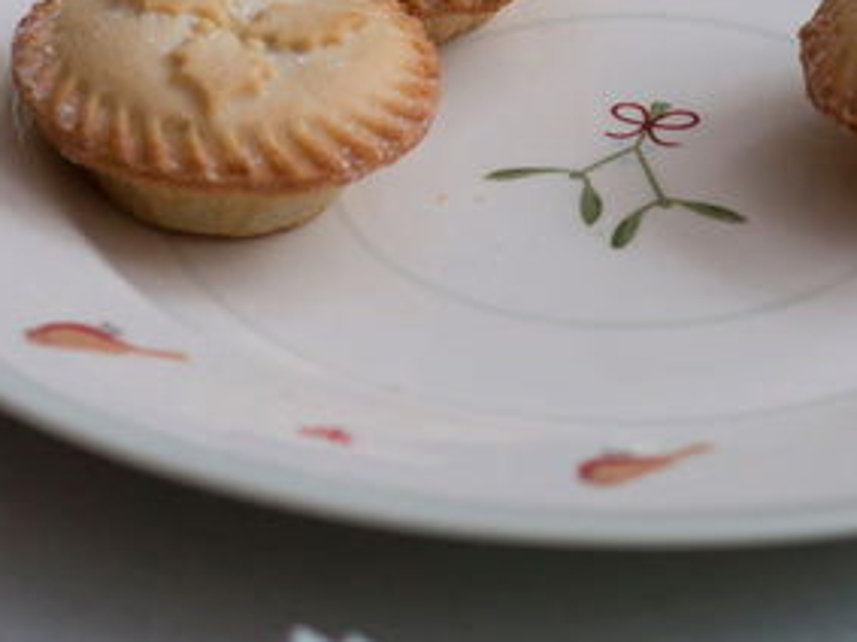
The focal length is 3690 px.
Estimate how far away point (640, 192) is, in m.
0.691
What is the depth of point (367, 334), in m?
0.661
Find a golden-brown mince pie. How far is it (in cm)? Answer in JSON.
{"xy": [225, 89], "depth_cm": 66.1}
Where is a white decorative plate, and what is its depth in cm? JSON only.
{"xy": [649, 125], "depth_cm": 70.8}
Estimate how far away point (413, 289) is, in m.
0.670
